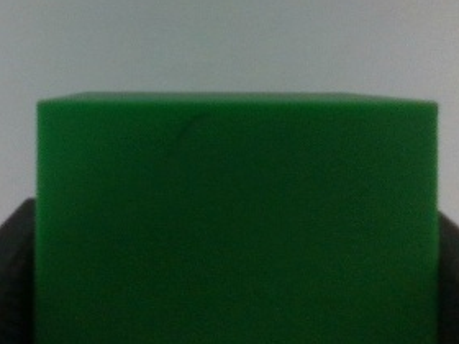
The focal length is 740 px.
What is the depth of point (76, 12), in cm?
28.3
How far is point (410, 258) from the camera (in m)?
0.099
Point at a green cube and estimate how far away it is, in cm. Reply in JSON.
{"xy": [236, 218], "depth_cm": 9.9}
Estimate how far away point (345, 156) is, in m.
0.101
